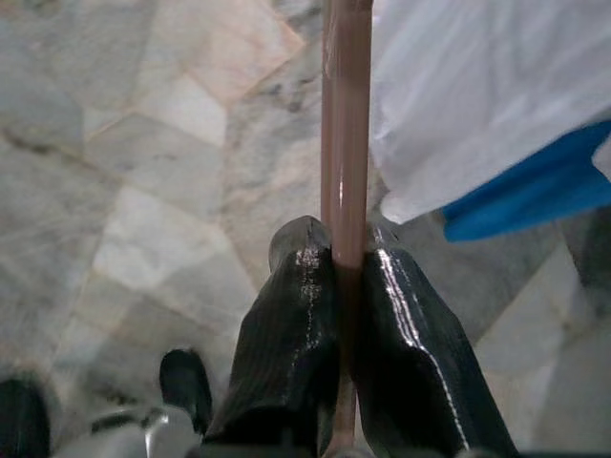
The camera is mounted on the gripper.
> Is the spot at pixel (130, 127) farther from the camera than the spot at pixel (349, 53), or is it the other way around?
My answer is the spot at pixel (130, 127).
> Tell me the distance from the camera to the spot at pixel (92, 37). Round it.
Roughly 0.72 m from the viewpoint.
> How far off is the spot at pixel (130, 127) from the spot at pixel (92, 37)? Round it.
About 0.19 m.
